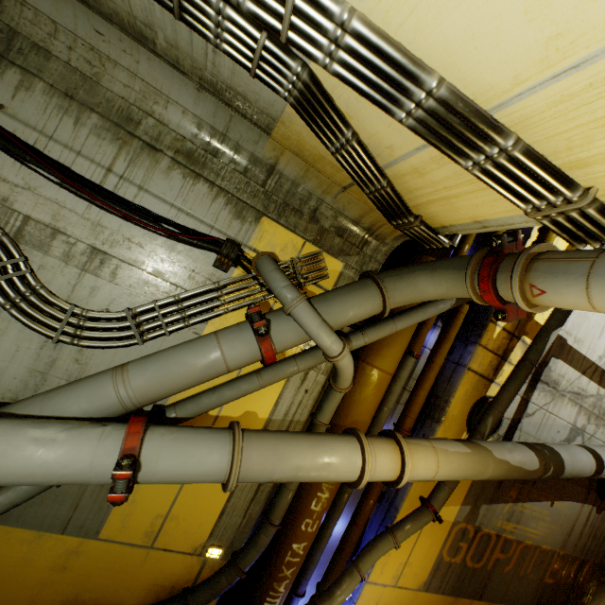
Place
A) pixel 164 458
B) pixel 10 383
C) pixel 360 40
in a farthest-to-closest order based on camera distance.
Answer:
pixel 10 383 → pixel 164 458 → pixel 360 40

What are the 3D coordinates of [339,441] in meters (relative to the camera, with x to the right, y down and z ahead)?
(0.42, 1.56, 3.38)

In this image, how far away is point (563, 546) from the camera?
271 inches

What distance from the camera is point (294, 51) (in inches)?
83.4

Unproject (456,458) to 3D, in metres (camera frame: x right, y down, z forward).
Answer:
(1.94, 1.97, 3.82)

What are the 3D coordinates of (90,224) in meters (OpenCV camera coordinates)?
(-2.31, -0.85, 3.29)

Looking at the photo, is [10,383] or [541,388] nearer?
[10,383]

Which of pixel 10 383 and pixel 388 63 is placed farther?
pixel 10 383

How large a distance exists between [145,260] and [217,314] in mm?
1031

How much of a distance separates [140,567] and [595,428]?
29.8ft

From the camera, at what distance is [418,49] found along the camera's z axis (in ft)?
5.57

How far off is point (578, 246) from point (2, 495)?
5446 millimetres

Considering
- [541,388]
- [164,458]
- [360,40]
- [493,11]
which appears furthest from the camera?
[541,388]

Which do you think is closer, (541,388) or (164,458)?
(164,458)

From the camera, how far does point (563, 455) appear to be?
461 cm

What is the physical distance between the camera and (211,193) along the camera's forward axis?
3643mm

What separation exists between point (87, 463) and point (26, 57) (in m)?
3.87

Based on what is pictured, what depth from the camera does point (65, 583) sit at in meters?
3.64

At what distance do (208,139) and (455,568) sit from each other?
8.41m

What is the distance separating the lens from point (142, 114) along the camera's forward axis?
3326mm

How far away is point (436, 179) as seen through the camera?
271 cm

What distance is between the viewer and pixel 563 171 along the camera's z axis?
200 cm

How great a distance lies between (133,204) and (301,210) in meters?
1.96
